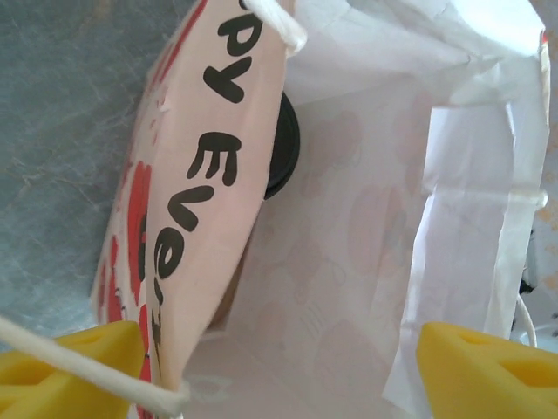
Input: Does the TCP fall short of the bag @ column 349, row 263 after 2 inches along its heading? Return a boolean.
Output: True
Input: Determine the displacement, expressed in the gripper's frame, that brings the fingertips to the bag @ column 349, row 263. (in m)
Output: Move the gripper 0.042 metres right, 0.046 metres down and 0.103 metres forward.
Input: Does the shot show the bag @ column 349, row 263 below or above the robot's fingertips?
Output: In the shot, the bag @ column 349, row 263 is above the robot's fingertips.
